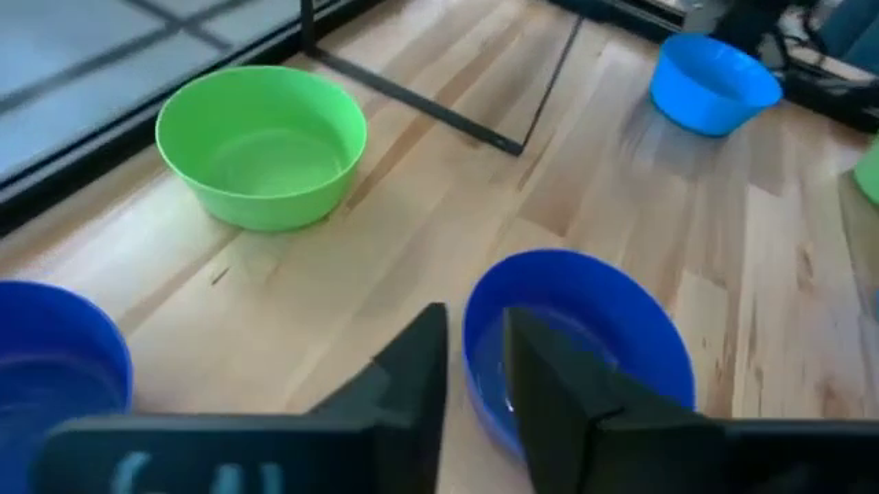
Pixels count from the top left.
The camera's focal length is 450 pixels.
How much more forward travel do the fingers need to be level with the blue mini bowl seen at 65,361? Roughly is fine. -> Approximately 3in
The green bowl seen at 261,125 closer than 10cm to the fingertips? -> No
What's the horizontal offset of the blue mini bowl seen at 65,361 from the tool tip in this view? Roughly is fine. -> Left 7in
